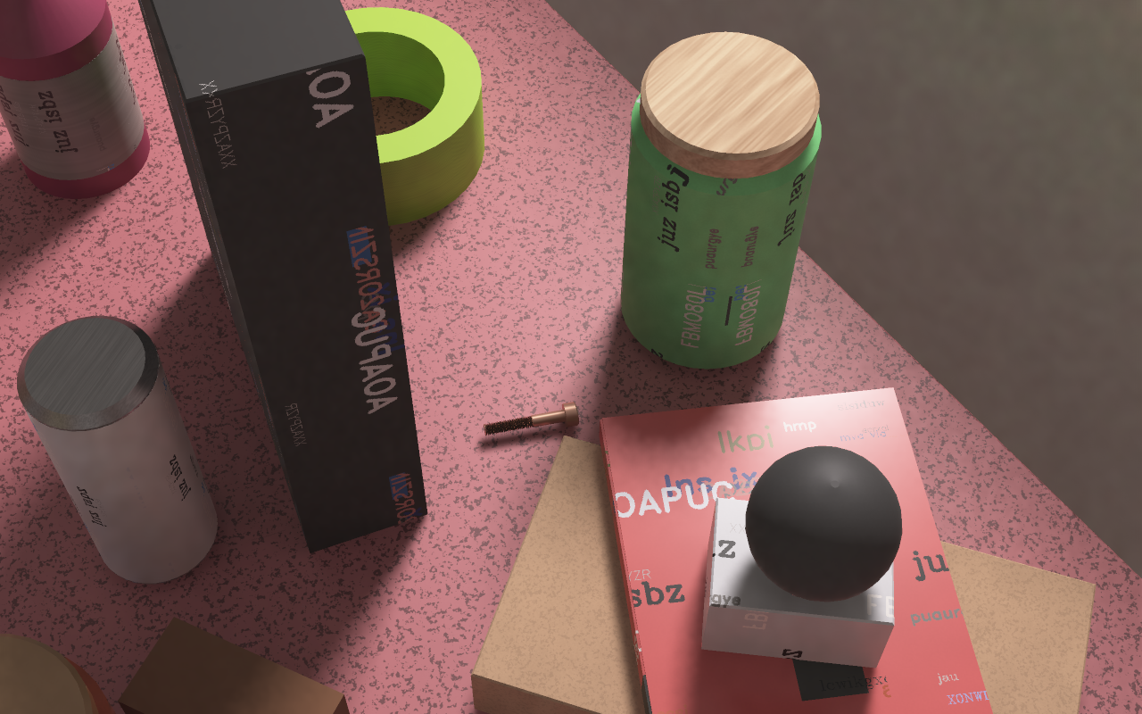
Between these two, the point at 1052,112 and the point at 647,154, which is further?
the point at 1052,112

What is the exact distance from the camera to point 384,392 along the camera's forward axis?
60.1cm

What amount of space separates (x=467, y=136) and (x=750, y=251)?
0.618 feet

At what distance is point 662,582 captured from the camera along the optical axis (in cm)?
61.6

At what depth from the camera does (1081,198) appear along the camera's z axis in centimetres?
91.4

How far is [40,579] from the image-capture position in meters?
0.670

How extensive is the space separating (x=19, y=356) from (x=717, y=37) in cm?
37.0

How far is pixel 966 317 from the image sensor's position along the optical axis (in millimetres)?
1073

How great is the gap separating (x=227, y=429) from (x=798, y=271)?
296 millimetres

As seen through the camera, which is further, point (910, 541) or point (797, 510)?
point (910, 541)

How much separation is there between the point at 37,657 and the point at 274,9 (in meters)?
0.241

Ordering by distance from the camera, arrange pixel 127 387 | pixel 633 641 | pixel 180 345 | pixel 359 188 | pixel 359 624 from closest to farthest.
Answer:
pixel 359 188
pixel 127 387
pixel 633 641
pixel 359 624
pixel 180 345

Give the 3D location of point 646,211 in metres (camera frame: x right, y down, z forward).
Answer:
(0.033, -0.064, 0.664)

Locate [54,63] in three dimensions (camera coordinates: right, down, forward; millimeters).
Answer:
(-247, -140, 723)

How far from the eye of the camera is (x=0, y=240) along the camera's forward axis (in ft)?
2.563

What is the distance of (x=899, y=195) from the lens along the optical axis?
1070 mm

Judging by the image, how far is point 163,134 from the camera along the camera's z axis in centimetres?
82.5
